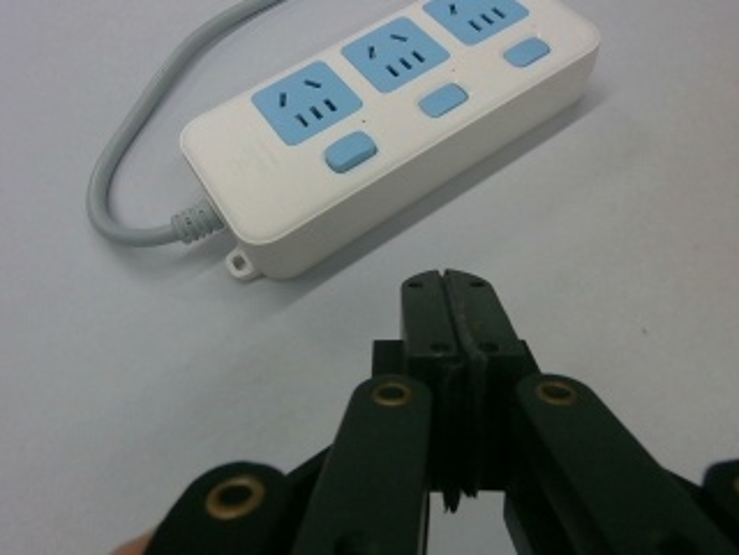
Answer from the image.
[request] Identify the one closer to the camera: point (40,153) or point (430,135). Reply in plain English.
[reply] Going with point (430,135).
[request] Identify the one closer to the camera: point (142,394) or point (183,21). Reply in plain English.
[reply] Going with point (142,394).
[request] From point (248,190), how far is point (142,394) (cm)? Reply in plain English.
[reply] The distance is about 8.1 cm.
